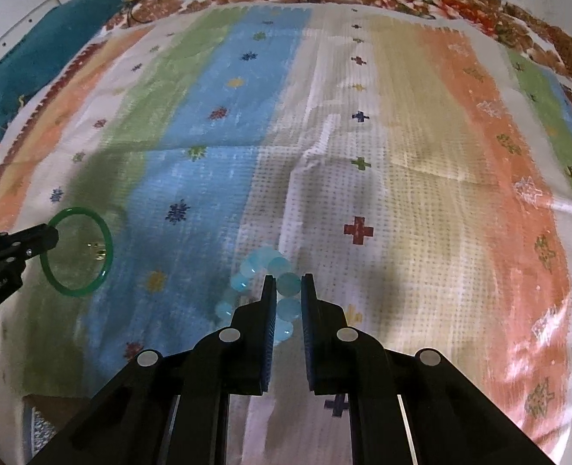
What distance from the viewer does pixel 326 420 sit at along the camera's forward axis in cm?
12.8

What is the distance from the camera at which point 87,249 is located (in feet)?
0.631

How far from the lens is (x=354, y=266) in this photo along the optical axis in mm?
166

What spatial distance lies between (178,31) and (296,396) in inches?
21.59

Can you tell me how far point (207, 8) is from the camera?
1.311 feet

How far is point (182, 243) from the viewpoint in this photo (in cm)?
18.8

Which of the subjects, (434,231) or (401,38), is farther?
(401,38)

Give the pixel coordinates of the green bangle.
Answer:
(109, 250)

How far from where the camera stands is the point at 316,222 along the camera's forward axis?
18.1 cm

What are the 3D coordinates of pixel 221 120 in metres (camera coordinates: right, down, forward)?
(-0.063, -0.108, 0.237)

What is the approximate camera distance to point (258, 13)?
355 mm

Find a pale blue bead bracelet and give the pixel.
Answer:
(249, 276)

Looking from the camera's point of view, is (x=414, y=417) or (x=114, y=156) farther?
(x=114, y=156)

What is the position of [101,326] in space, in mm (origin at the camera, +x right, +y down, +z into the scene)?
(-145, 75, 163)

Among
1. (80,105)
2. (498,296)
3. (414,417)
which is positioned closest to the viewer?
(414,417)

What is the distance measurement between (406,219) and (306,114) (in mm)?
131

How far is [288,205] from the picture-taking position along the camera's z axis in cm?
18.9

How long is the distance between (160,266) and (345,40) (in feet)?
1.162

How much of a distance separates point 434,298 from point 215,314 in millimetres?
145
